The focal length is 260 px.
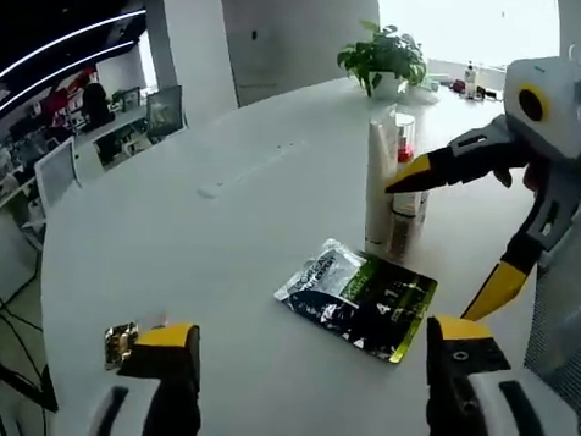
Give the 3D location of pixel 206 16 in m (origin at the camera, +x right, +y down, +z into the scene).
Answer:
(-0.974, -2.156, 2.071)

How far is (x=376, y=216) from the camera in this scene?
0.892 feet

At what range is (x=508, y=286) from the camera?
0.113m

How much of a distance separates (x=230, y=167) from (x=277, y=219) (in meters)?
0.250

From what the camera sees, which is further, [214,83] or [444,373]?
[214,83]

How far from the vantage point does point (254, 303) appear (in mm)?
292

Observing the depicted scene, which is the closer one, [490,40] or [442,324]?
[442,324]

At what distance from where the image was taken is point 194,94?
244.2cm

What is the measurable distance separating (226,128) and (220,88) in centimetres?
217.6

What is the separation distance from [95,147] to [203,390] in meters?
2.306

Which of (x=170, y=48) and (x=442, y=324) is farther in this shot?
(x=170, y=48)

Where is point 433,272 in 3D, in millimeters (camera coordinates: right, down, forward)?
(175, 70, 278)

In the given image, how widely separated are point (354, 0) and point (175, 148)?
236.7cm

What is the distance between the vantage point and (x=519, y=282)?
109mm

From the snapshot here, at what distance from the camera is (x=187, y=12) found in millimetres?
1903

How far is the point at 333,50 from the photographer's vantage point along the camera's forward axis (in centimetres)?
230.3

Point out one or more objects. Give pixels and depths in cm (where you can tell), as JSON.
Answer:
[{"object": "white table", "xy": [221, 228], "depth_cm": 41.3}, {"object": "cream tube", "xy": [378, 186]}, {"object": "green-and-black sachet", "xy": [358, 299], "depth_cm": 26.8}, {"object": "small gold packet", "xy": [120, 345], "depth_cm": 25.0}, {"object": "potted plant", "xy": [383, 60], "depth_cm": 81.7}]

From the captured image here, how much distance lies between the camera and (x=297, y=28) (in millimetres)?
2380
